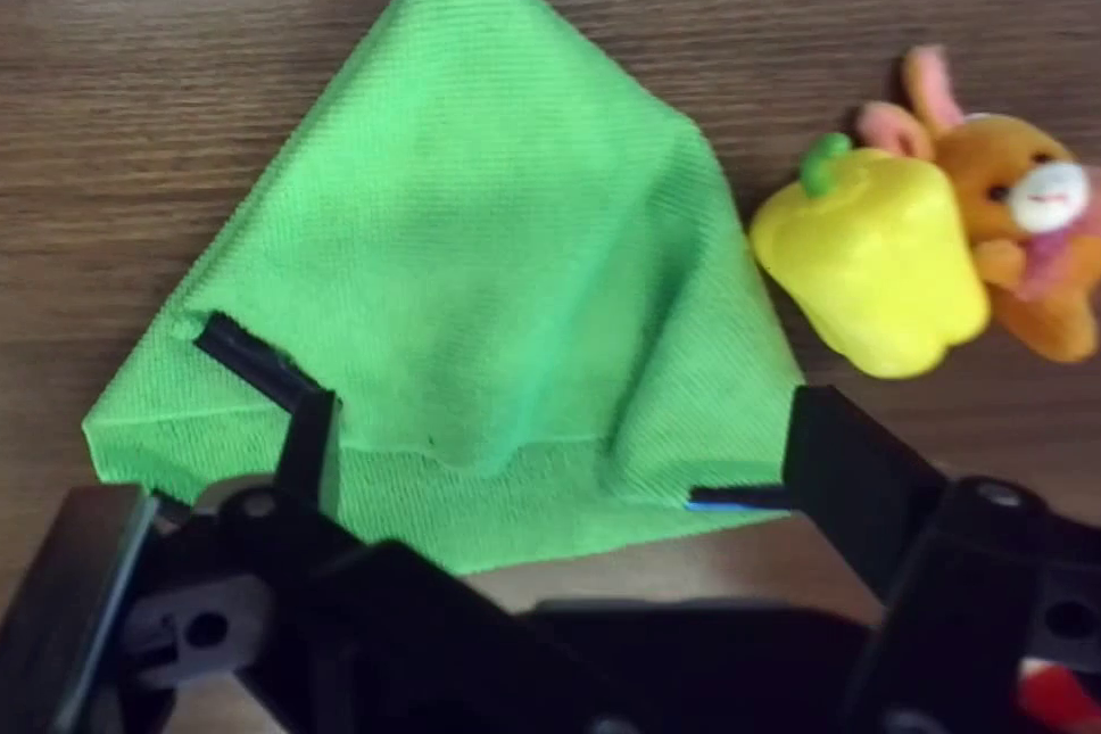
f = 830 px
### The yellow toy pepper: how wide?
66 mm

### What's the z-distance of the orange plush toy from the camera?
219 mm

